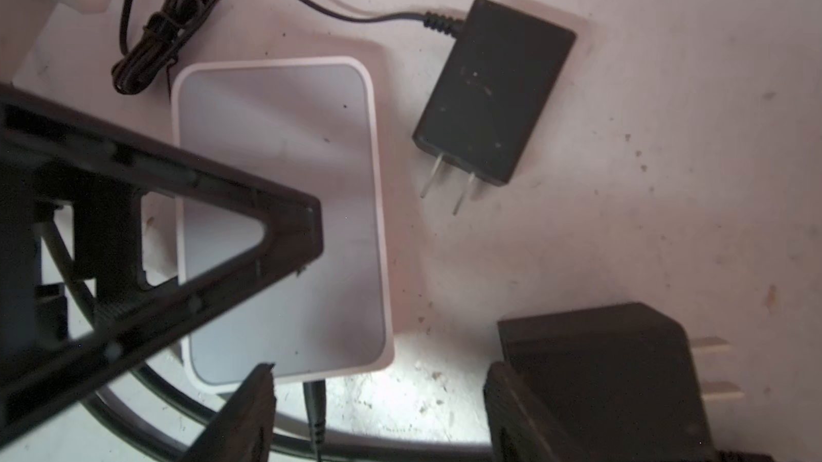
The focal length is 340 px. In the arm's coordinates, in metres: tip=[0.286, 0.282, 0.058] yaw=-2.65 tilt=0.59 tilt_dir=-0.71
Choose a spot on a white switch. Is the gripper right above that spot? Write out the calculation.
White switch: at (338, 146)
Where the gripper would land: (390, 344)
Offset right in the image ≈ -0.019 m
Offset up in the image ≈ 0.067 m
Image right, in the arm's axes = (cos(yaw), sin(yaw)) = (cos(-2.65), sin(-2.65)) = (-0.882, -0.472)
Image up, in the arm's axes = (-sin(yaw), cos(yaw)) = (0.472, -0.882)
Move = offset right × image right + offset up × image up = -0.019 × (-0.882, -0.472) + 0.067 × (0.472, -0.882) = (0.048, -0.050) m
New position = tip + move = (0.286, 0.282) + (0.048, -0.050) = (0.334, 0.232) m
Length of the move = √(0.048² + (-0.050)²) = 0.069 m
Lined up (within 0.02 m)? 0.069 ≥ 0.02, so no
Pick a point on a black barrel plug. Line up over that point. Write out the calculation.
Black barrel plug: at (314, 403)
Where the gripper would land: (390, 344)
Offset right in the image ≈ -0.032 m
Offset up in the image ≈ -0.025 m
Image right, in the arm's axes = (cos(yaw), sin(yaw)) = (cos(-2.65), sin(-2.65)) = (-0.882, -0.472)
Image up, in the arm's axes = (-sin(yaw), cos(yaw)) = (0.472, -0.882)
Move = offset right × image right + offset up × image up = -0.032 × (-0.882, -0.472) + (-0.025) × (0.472, -0.882) = (0.016, 0.037) m
New position = tip + move = (0.286, 0.282) + (0.016, 0.037) = (0.302, 0.319) m
Length of the move = √(0.016² + 0.037²) = 0.040 m
Already lined up (within 0.02 m)? 0.040 ≥ 0.02, so no
